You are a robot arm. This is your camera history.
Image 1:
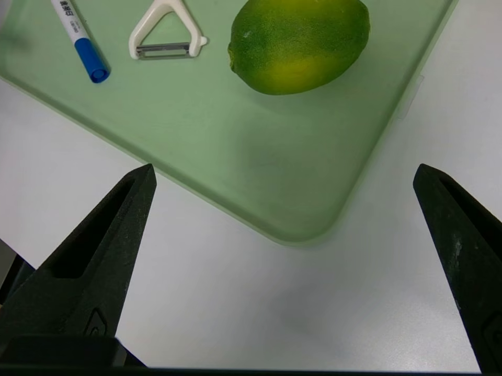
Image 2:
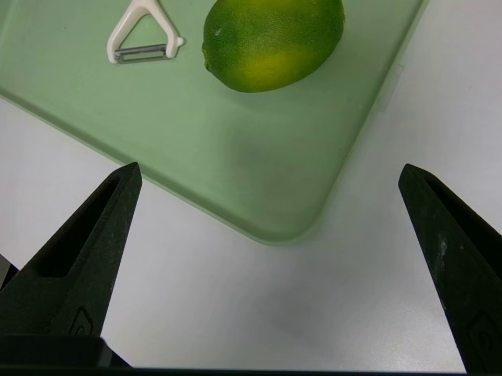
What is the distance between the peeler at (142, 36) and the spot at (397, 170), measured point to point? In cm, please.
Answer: 22.5
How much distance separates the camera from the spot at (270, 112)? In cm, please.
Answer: 23.9
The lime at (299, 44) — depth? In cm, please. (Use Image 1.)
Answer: 18.5
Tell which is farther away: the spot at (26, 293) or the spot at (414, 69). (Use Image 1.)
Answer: spot at (414, 69)
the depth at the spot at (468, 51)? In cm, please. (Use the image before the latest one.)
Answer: 21.0
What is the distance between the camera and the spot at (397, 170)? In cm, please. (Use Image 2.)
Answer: 21.2
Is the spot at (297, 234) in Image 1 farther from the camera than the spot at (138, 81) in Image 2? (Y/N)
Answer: N
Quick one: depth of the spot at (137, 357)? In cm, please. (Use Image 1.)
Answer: 27.2
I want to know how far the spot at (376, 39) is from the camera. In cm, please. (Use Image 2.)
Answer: 21.9
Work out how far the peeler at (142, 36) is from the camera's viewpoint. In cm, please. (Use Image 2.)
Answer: 28.0
